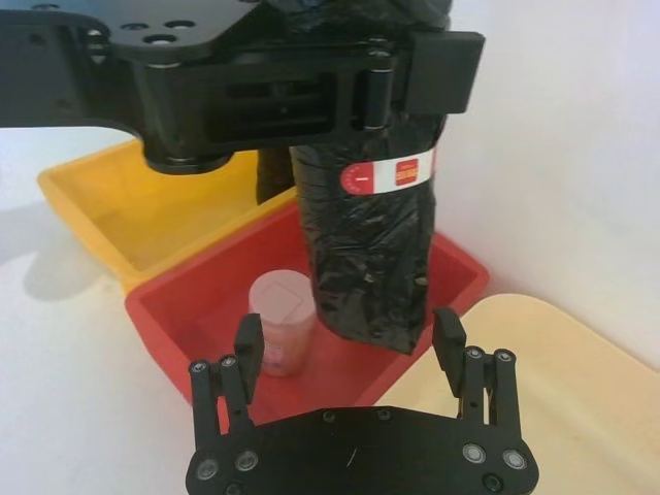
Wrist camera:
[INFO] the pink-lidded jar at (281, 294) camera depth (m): 0.289
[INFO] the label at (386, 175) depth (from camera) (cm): 13.2
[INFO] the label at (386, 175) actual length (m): 0.032
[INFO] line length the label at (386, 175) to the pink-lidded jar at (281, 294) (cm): 17.5
